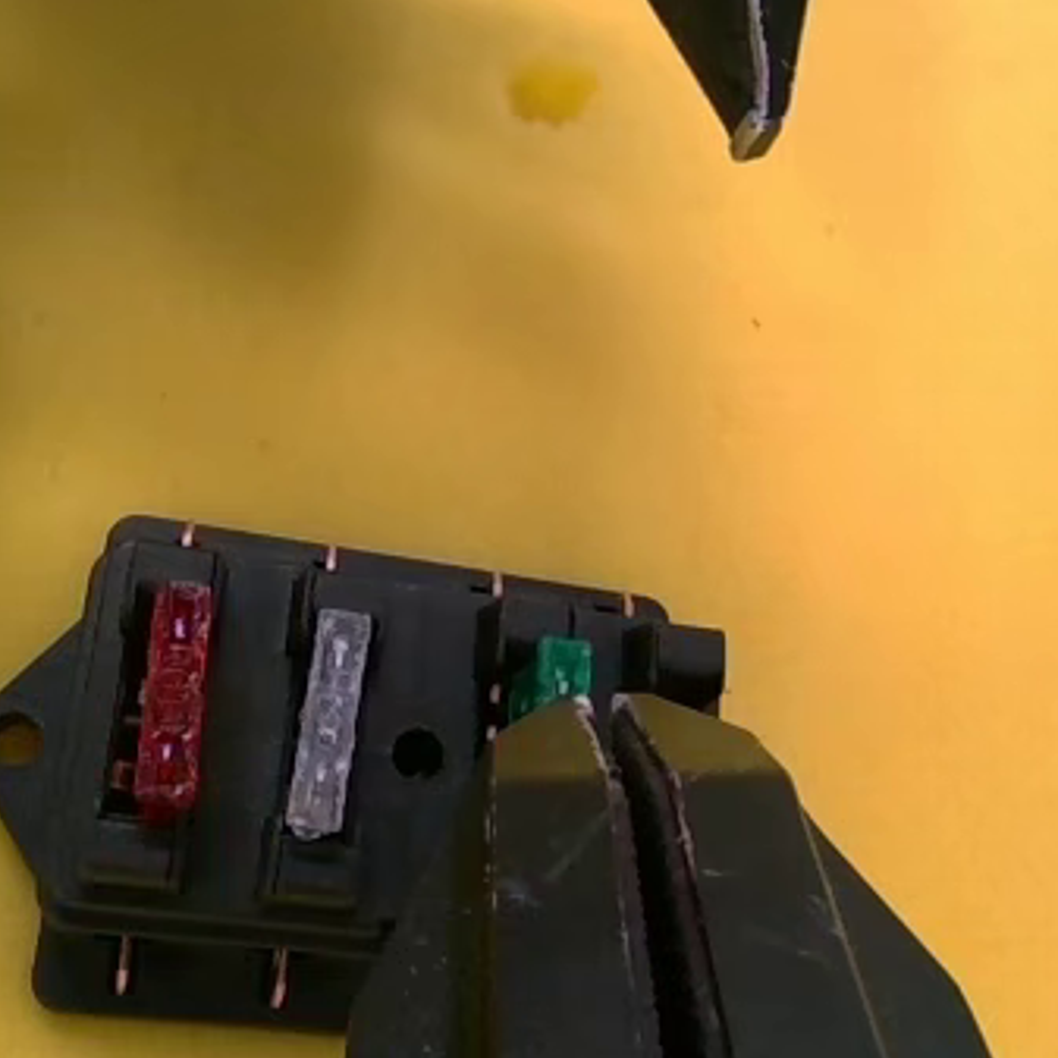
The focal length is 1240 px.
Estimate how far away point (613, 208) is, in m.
0.157
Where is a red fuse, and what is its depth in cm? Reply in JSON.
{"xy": [177, 635], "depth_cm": 11.5}
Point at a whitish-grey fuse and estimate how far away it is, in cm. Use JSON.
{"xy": [324, 751], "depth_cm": 11.5}
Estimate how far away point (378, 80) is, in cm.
15.2
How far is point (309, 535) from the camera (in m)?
0.133
